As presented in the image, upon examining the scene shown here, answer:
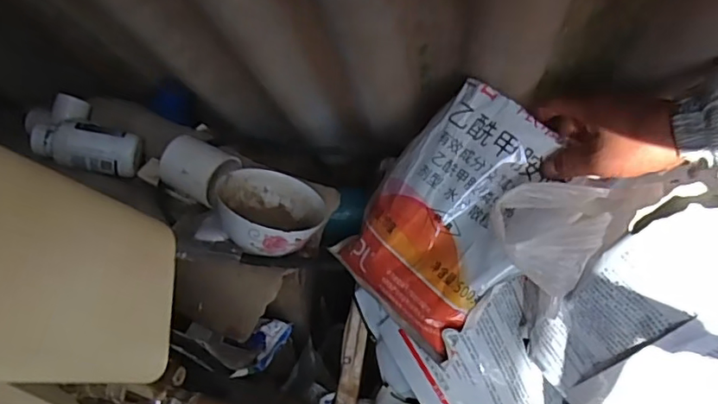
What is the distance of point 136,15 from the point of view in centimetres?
59.0

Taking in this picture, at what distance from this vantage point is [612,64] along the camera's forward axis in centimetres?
48.2

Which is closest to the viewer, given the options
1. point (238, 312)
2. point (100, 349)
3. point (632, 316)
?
point (100, 349)

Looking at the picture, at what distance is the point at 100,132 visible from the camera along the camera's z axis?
729 mm

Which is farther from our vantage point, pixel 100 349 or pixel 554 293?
pixel 554 293

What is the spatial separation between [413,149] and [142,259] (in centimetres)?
44.5

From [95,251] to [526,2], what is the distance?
1.164 ft

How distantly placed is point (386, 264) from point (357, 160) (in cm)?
40.1

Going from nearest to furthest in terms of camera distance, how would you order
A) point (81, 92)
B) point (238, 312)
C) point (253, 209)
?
point (238, 312) < point (253, 209) < point (81, 92)

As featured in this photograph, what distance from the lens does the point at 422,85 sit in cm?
63.6

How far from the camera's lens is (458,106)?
0.534 meters

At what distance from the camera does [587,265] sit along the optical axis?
397 mm

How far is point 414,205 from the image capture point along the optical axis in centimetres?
53.1

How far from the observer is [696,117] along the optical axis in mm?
380

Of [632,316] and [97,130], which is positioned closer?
[632,316]

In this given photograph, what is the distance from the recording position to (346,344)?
1.885 ft

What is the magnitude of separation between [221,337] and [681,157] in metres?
0.475

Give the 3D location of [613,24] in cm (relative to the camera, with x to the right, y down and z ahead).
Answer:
(19.9, -13.8, 44.0)

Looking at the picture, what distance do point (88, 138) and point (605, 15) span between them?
611 mm

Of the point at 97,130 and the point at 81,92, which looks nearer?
the point at 97,130

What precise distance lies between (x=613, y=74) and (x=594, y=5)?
92mm

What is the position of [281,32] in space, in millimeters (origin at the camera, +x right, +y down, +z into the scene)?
(-80, -174, 582)

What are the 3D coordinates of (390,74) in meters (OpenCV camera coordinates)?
(0.034, -0.137, 0.609)
